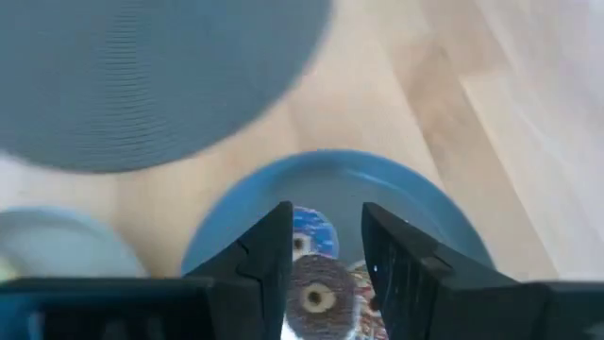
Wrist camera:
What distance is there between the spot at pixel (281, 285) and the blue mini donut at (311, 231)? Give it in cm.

11.1 cm.

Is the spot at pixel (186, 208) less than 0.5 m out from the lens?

Yes.

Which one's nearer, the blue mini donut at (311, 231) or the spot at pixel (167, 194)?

The blue mini donut at (311, 231).

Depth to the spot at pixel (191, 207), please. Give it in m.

0.219 m.

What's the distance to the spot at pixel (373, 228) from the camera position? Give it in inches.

3.5 in.

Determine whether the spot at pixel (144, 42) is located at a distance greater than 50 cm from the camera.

No.

